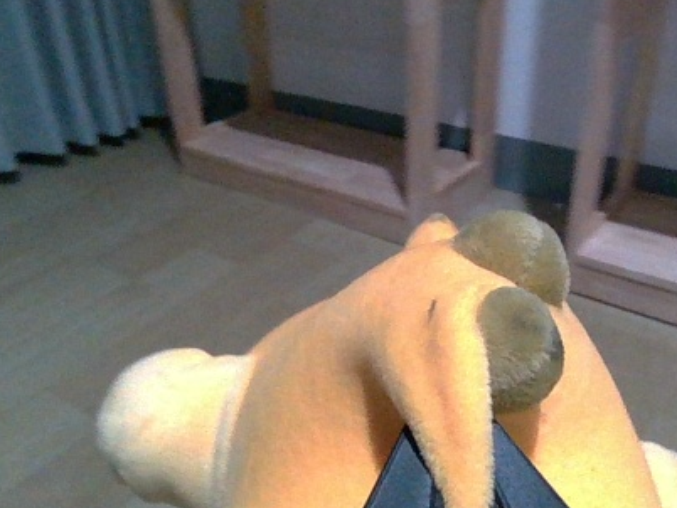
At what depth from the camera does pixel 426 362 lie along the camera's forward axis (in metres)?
0.09

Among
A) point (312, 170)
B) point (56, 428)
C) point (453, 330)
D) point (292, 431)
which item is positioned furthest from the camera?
point (312, 170)

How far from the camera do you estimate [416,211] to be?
1.21 meters

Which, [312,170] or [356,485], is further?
[312,170]

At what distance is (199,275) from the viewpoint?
113.3 centimetres

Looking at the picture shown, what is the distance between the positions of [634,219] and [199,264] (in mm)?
759

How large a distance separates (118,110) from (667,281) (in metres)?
1.29

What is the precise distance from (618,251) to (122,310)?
791 mm

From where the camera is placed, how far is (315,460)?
0.11 metres

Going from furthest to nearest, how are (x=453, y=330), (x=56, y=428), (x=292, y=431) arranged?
(x=56, y=428)
(x=292, y=431)
(x=453, y=330)

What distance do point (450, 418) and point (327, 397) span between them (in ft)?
0.12

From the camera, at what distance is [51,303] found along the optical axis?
3.619 feet

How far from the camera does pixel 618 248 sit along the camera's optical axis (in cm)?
104.6

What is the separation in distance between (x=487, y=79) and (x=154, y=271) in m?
0.73

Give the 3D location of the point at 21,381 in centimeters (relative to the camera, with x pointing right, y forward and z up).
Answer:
(-44.0, 95.7, -17.8)

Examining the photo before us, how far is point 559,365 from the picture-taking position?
0.09 metres

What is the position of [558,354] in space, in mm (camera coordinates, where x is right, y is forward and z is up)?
(31, 91, -14)

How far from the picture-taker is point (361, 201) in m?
1.24

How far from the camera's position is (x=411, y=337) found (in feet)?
0.32

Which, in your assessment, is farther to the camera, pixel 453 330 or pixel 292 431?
pixel 292 431

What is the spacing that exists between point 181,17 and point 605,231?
37.82 inches

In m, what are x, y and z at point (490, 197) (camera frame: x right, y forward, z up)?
(0.328, 1.423, 0.121)
